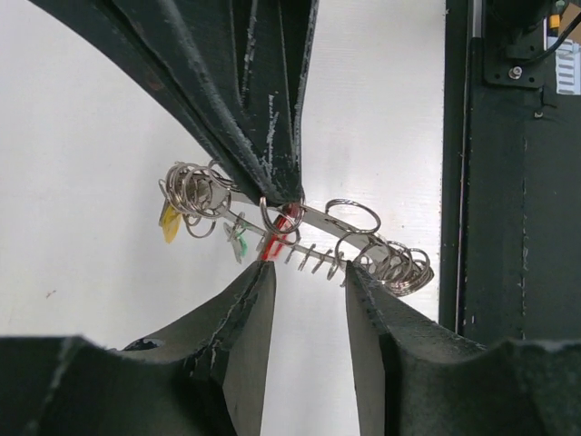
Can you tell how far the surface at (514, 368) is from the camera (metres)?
Close to 0.031 metres.
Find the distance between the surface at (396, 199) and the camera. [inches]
The surface at (396, 199) sits about 16.8 inches away.
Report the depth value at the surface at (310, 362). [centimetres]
The surface at (310, 362) sits about 40.4 centimetres away.
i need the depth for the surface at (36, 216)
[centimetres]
Approximately 44.6 centimetres.
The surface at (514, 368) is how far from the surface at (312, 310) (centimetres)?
I get 39.0 centimetres.
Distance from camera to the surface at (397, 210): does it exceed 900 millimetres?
No
